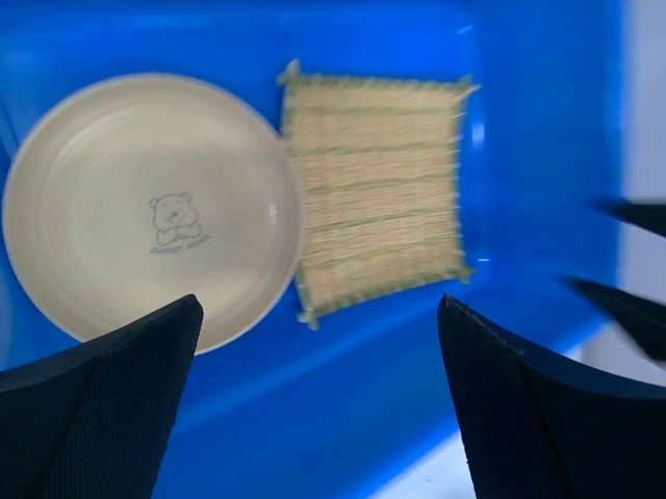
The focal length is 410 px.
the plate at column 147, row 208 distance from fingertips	8.2 in.
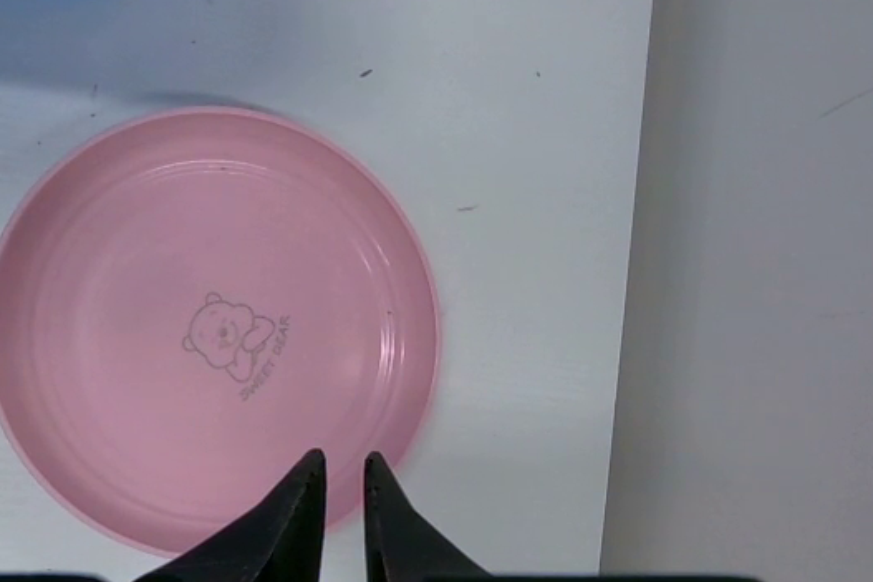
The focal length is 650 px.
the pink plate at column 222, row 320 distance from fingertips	6.9 in.
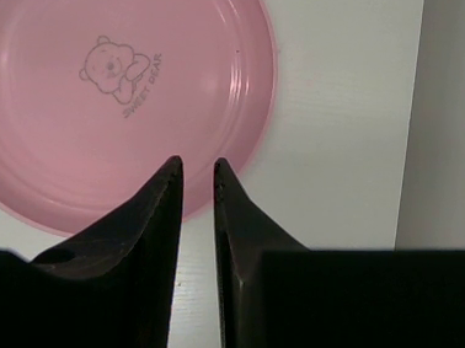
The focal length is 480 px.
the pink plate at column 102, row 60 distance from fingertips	6.5 in.
